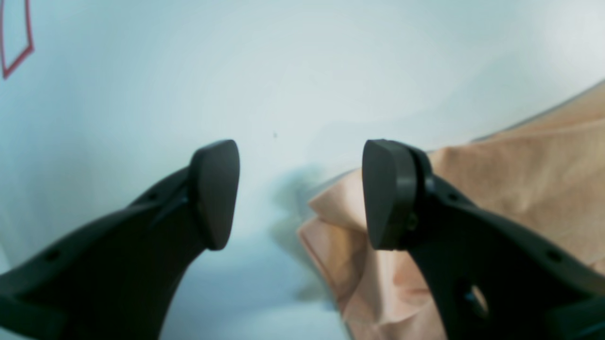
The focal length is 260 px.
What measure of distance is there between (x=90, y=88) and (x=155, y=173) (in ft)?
0.35

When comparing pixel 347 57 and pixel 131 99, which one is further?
pixel 131 99

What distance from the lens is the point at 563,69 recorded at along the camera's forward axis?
0.13 m

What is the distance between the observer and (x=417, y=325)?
0.583ft

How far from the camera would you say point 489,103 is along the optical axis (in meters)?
0.14

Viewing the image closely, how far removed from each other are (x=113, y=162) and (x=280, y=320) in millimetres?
226

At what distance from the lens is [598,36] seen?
12.5 cm

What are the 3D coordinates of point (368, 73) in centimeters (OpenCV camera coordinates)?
(3.9, -6.3, 16.2)

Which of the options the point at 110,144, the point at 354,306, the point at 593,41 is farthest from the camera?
the point at 110,144

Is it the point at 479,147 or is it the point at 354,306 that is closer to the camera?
the point at 479,147

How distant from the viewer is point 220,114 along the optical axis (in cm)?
20.5

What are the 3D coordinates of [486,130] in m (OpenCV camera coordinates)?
(0.103, -0.024, 0.147)

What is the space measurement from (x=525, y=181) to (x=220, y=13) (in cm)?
22.8

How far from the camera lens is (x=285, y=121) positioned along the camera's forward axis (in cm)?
18.7

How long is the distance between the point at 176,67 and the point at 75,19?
129 millimetres

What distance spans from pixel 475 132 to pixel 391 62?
65 mm

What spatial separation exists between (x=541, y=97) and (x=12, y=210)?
0.54 meters

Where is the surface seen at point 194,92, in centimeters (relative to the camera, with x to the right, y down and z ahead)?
(-9.3, -6.6, 20.9)

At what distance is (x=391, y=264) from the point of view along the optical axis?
174 mm

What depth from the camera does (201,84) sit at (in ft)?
0.67

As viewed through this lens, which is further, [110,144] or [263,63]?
[110,144]

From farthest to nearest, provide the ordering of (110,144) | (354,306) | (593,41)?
(110,144) > (354,306) > (593,41)

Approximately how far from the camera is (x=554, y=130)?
0.449ft
